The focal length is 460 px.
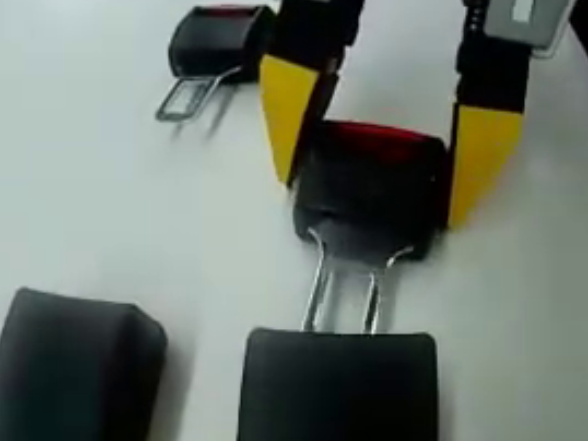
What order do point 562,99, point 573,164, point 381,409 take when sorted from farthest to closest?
point 562,99
point 573,164
point 381,409

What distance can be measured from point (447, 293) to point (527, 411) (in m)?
0.05

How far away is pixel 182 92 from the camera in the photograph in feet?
0.72

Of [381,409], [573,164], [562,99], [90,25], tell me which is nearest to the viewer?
[381,409]

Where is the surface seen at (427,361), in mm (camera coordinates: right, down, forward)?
(31, 33, 101)

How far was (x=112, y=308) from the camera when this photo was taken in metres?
0.13

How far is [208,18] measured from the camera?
223mm

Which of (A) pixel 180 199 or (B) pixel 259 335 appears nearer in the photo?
(B) pixel 259 335

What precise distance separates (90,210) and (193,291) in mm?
64

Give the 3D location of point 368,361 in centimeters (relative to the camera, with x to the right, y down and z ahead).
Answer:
(1.7, 3.3, 10.3)

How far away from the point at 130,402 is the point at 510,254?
0.14m

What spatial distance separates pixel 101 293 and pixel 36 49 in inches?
8.71

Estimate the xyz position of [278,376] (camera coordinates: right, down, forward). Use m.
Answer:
(-0.004, 0.036, 0.104)

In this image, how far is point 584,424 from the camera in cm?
11.4

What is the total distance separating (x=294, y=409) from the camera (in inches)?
3.90

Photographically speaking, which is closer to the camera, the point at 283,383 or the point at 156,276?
the point at 283,383

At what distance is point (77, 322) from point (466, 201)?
131 mm

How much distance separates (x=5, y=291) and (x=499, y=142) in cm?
19.3

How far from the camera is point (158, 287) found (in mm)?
157

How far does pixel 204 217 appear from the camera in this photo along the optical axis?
0.569 ft

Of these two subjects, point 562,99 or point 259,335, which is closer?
point 259,335

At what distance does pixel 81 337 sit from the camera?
0.397 feet

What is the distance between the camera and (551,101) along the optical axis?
0.654 feet
